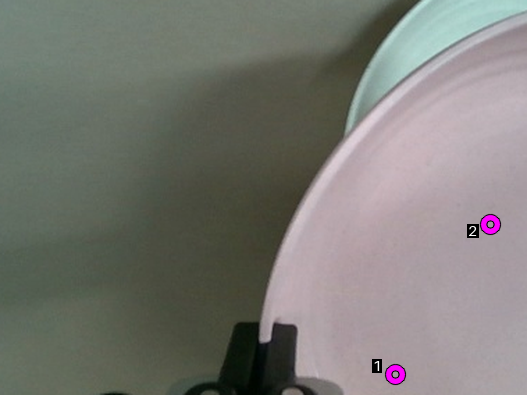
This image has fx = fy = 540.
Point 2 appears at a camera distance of 18.5 centimetres.
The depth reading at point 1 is 19.6 centimetres.
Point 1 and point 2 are 6.4 centimetres apart.
